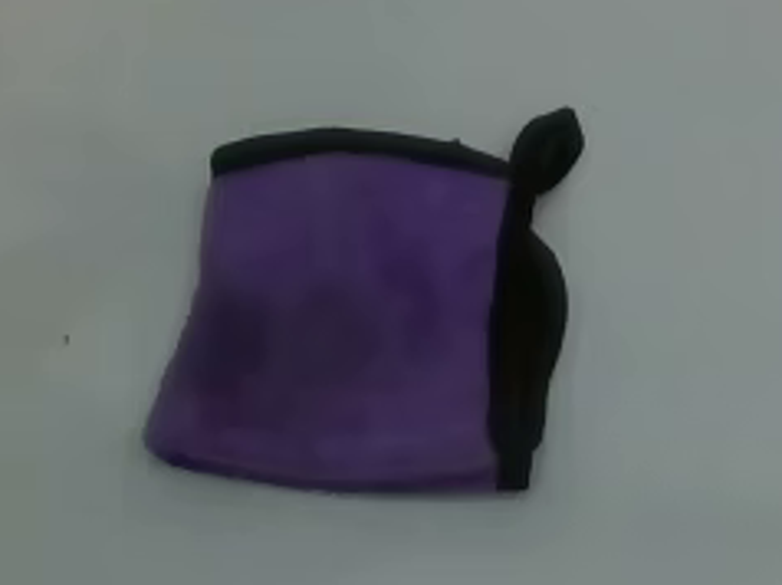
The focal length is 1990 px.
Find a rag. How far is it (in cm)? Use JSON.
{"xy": [343, 320], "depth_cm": 58.8}
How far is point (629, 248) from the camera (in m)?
0.599
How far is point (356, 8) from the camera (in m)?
0.641
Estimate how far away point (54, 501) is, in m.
0.569
